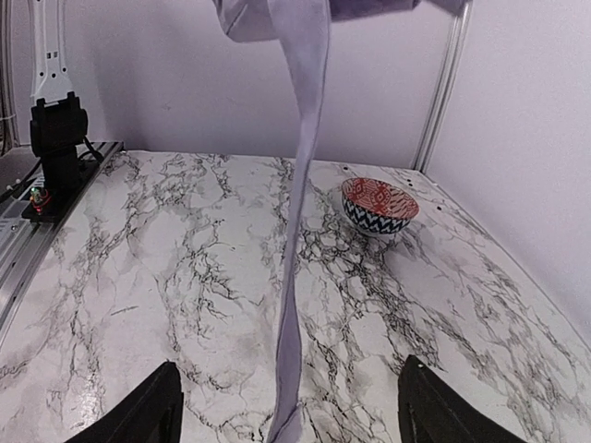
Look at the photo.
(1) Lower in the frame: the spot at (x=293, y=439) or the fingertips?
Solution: The spot at (x=293, y=439)
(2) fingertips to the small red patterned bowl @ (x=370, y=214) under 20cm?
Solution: No
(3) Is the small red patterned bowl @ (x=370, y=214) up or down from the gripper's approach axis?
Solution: Down
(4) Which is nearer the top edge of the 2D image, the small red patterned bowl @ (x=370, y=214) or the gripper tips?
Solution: The small red patterned bowl @ (x=370, y=214)
